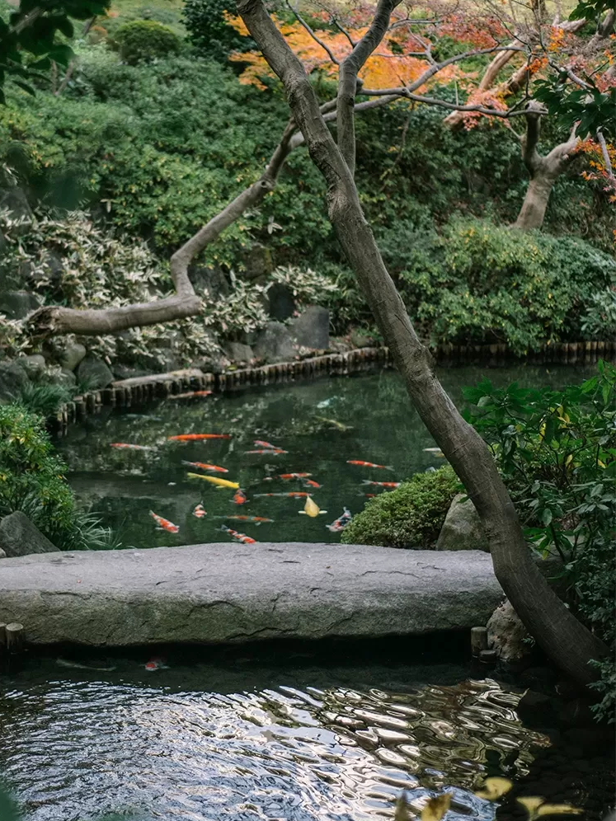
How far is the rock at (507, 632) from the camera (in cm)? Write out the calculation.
Edge pixels: (492, 612), (523, 660)
Physical size ≈ 27.1 cm
Size in pixels = √((523 - 492)² + (660 - 612)²) = 57 px
Focal length ≈ 1030 px
Depth = focal length × physical size / size in pixels = 1030 × 27.1 / 57 = 489.7 cm
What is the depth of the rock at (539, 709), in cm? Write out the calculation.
Edge pixels: (536, 690), (536, 728)
Physical size ≈ 16.3 cm
Size in pixels = 728 - 690 = 38 px
Depth = focal length × physical size / size in pixels = 1030 × 16.3 / 38 = 441.8 cm
